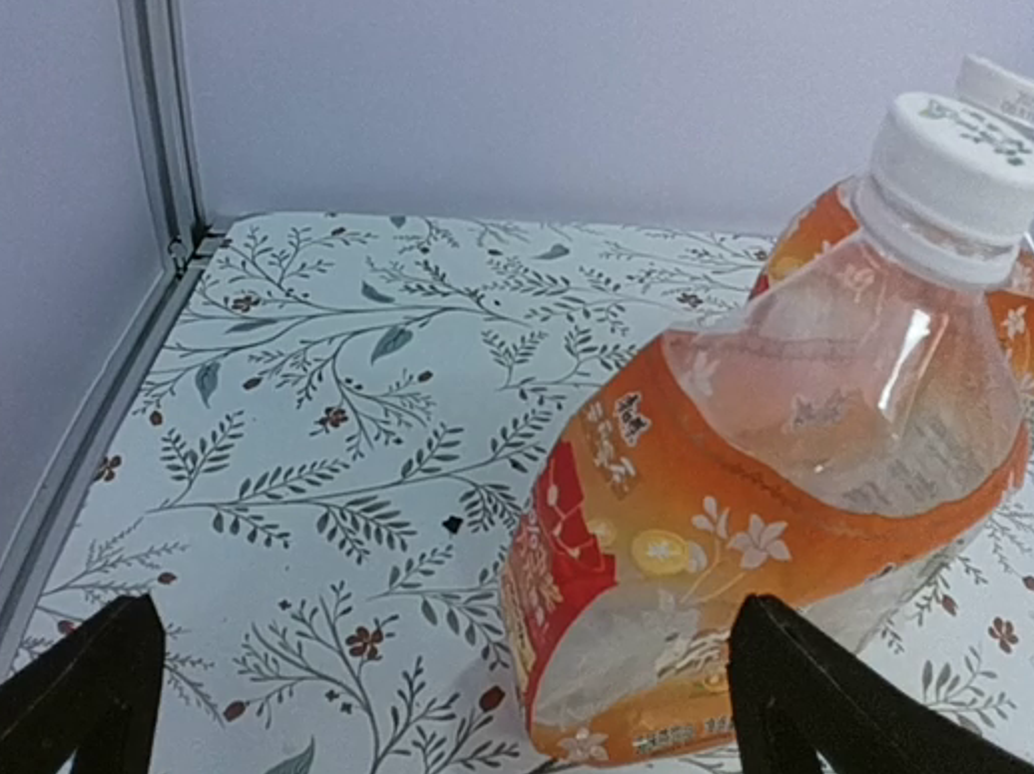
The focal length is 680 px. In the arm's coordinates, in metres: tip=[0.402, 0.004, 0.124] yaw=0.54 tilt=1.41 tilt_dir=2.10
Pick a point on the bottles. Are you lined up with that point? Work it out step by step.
Bottles: pixel (769, 507)
Where the gripper would land if lowered vertically: below the picture
Gap right in the picture ≈ 0.054 m
Gap up in the picture ≈ 0.016 m
Picture right, in the arm's axes = (cos(yaw), sin(yaw)) = (cos(0.54), sin(0.54)) = (0.858, 0.514)
Picture up, in the arm's axes = (-sin(yaw), cos(yaw)) = (-0.514, 0.858)
Move = gap right · picture right + gap up · picture up = 0.054 · (0.858, 0.514) + 0.016 · (-0.514, 0.858) = (0.038, 0.041) m
Goal = tip + move = (0.402, 0.004) + (0.038, 0.041) = (0.440, 0.045) m
Length of the move = √(0.038² + 0.041²) = 0.056 m
Lined up (within 0.02 m)? 0.056 ≥ 0.02, so no
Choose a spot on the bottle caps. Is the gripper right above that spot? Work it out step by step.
Bottle caps: pixel (955, 168)
Where the gripper would land if lowered vertically: below the picture
Gap right in the picture ≈ 0.071 m
Gap up in the picture ≈ 0.026 m
Picture right, in the arm's axes = (cos(yaw), sin(yaw)) = (cos(0.54), sin(0.54)) = (0.858, 0.514)
Picture up, in the arm's axes = (-sin(yaw), cos(yaw)) = (-0.514, 0.858)
Move = gap right · picture right + gap up · picture up = 0.071 · (0.858, 0.514) + 0.026 · (-0.514, 0.858) = (0.048, 0.059) m
Goal = tip + move = (0.402, 0.004) + (0.048, 0.059) = (0.450, 0.063) m
Length of the move = √(0.048² + 0.059²) = 0.076 m
Lined up (within 0.02 m)? 0.076 ≥ 0.02, so no
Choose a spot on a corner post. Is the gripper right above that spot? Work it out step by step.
Corner post: pixel (150, 28)
Where the gripper would land if lowered vertically: below the picture
Gap right in the picture ≈ -0.189 m
Gap up in the picture ≈ 0.371 m
Picture right, in the arm's axes = (cos(yaw), sin(yaw)) = (cos(0.54), sin(0.54)) = (0.858, 0.514)
Picture up, in the arm's axes = (-sin(yaw), cos(yaw)) = (-0.514, 0.858)
Move = gap right · picture right + gap up · picture up = -0.189 · (0.858, 0.514) + 0.371 · (-0.514, 0.858) = (-0.353, 0.221) m
Goal = tip + move = (0.402, 0.004) + (-0.353, 0.221) = (0.049, 0.225) m
Length of the move = √((-0.353)² + 0.221²) = 0.416 m
Lined up (within 0.02 m)? 0.416 ≥ 0.02, so no
